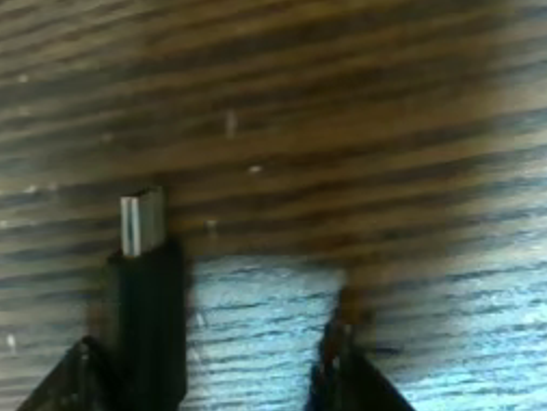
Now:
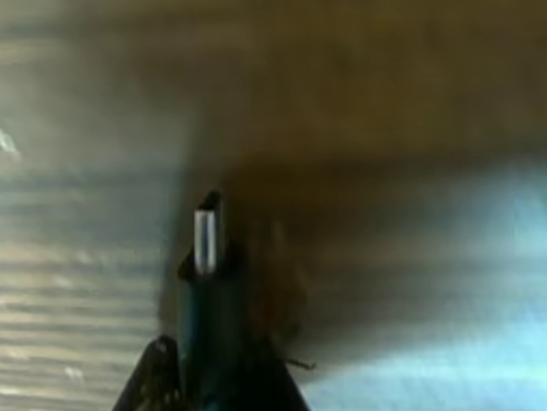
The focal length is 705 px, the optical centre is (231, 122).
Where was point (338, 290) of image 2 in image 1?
[293, 182]
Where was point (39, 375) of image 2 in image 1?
out of view
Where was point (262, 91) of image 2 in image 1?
out of view
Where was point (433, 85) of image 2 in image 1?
out of view
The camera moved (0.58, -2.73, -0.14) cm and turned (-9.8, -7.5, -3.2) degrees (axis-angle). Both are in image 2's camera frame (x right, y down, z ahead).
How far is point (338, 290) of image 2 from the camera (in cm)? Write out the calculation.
In image 1: (293, 182)
Lens distortion: small
Without the rotation = (293, 182) rotated by (9.8, 7.5, 3.2) degrees = (388, 67)
Disparity in y = 67 - 290 = -223 px
Pixels from centre = 67 - 122 = -55 px
Depth = (focal length · move down - pixels from centre · move ahead) / disparity = (705 · (-2.73) - (-55) · (-0.14)) / (-223) = (-1924.65 - 7.7) / (-223) = -1932.35 / (-223) = 8.7 cm
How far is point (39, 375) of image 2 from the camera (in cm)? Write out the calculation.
In image 1: out of view, so can't triangulate
Estimated depth ≈ 11.2 cm
